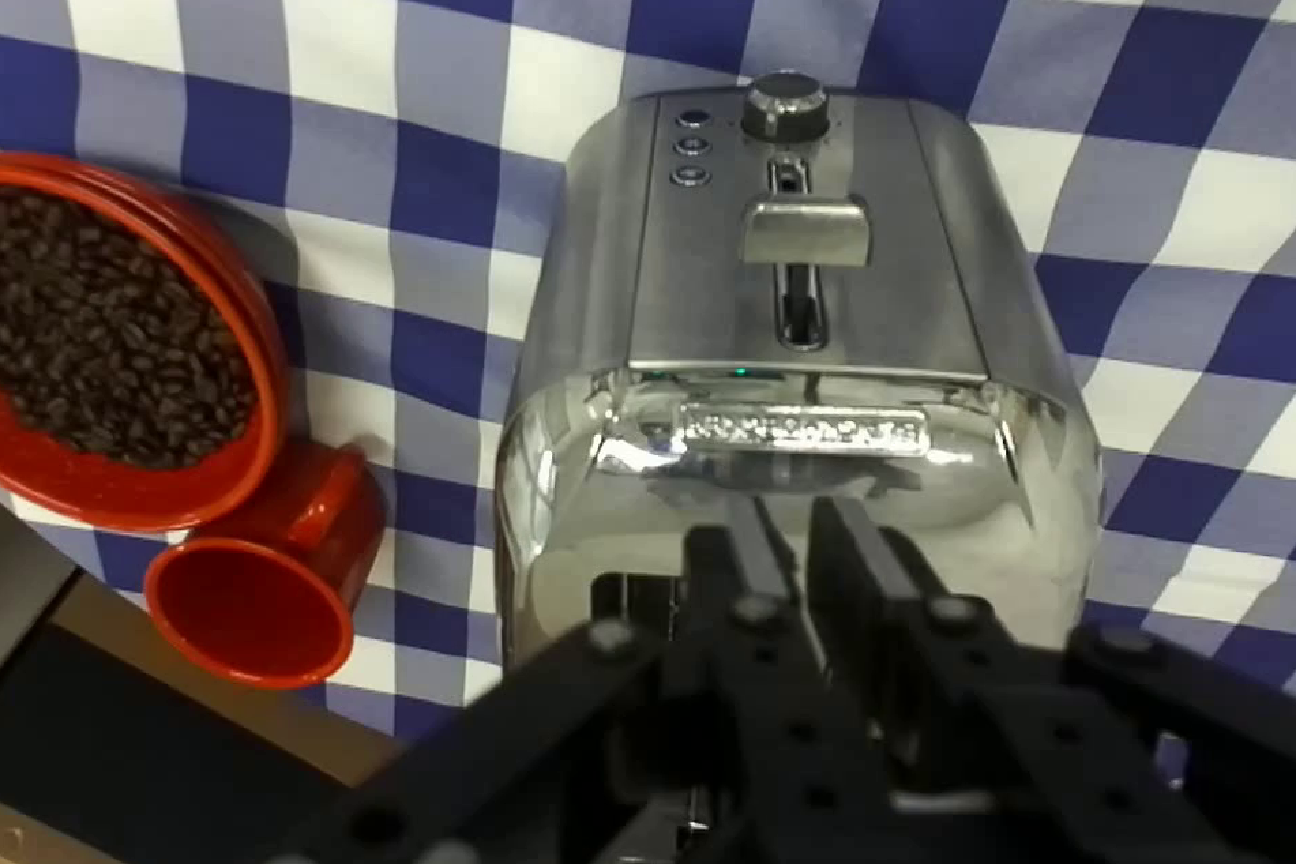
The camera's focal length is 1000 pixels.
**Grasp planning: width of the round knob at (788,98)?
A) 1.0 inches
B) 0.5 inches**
A

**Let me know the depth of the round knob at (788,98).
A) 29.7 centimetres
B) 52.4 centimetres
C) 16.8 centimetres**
A

